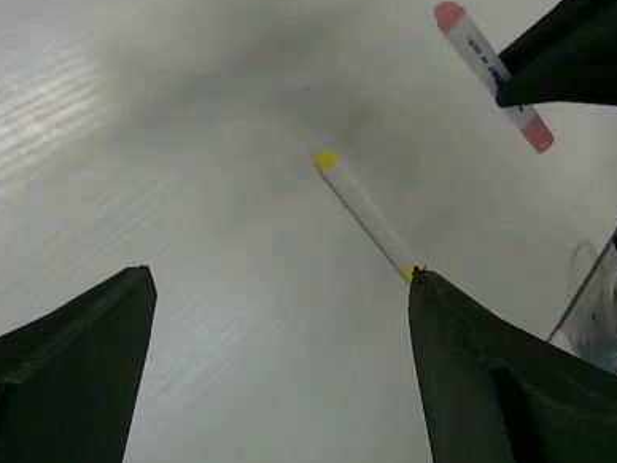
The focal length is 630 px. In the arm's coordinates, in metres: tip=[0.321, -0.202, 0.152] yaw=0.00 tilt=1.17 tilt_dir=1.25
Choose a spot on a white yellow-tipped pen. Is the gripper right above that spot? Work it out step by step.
White yellow-tipped pen: at (331, 164)
Where the gripper would land: (78, 304)
Error right in the image ≈ 0.136 m
Error up in the image ≈ 0.081 m
Image right, in the arm's axes = (cos(yaw), sin(yaw)) = (cos(0.00), sin(0.00)) = (1.000, 0.000)
Image up, in the arm's axes = (-sin(yaw), cos(yaw)) = (0.000, 1.000)
Move = error right * image right + error up * image up = 0.136 * (1.000, 0.000) + 0.081 * (0.000, 1.000) = (0.136, 0.081) m
Target = tip + move = (0.321, -0.202) + (0.136, 0.081) = (0.457, -0.121) m
Length of the move = sqrt(0.136^2 + 0.081^2) = 0.158 m
Lined up (within 0.02 m)? 0.158 >= 0.02, so no
